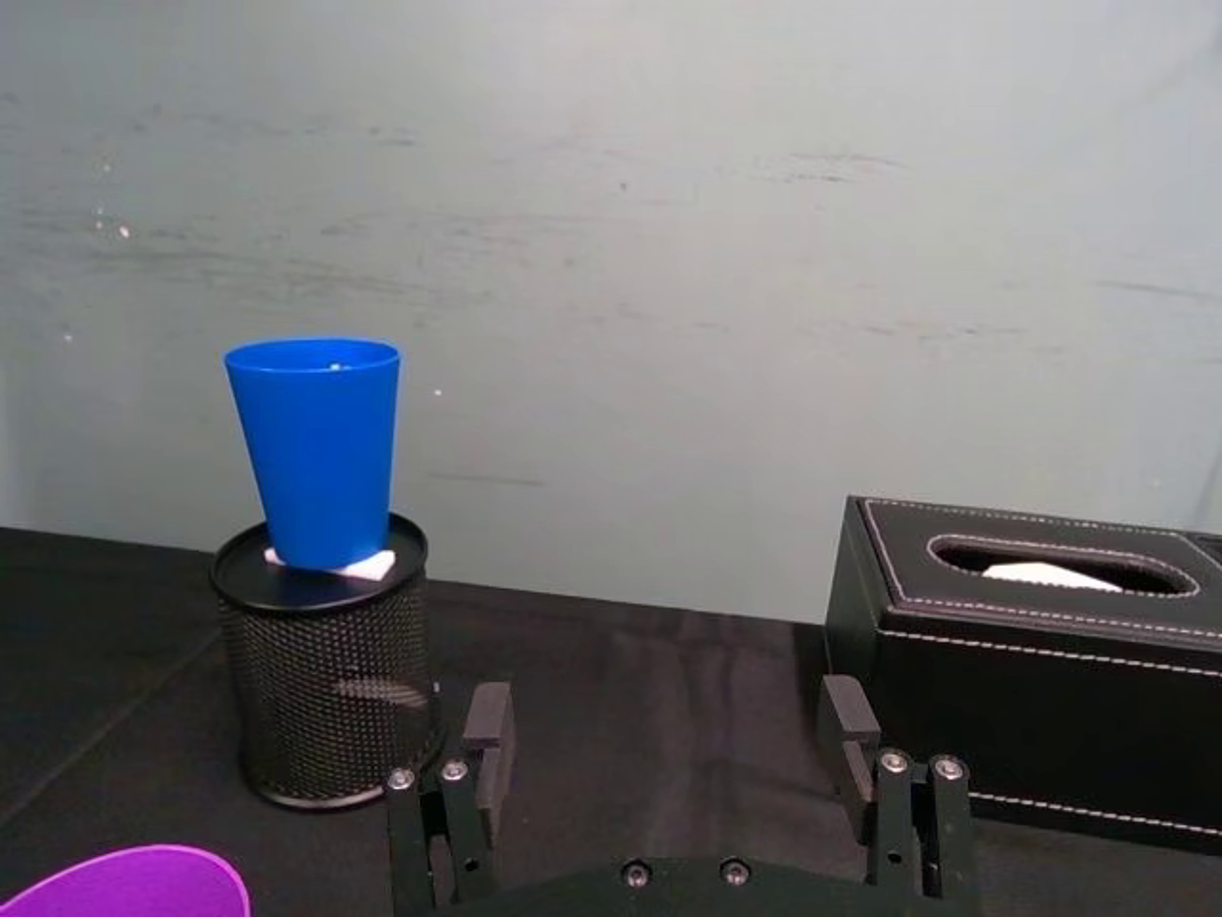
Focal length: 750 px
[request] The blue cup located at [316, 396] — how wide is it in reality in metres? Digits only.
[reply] 0.051
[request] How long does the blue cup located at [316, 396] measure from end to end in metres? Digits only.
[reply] 0.094
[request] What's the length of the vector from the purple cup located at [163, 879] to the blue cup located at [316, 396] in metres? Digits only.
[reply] 0.147
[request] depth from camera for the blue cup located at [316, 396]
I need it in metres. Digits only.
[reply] 0.259
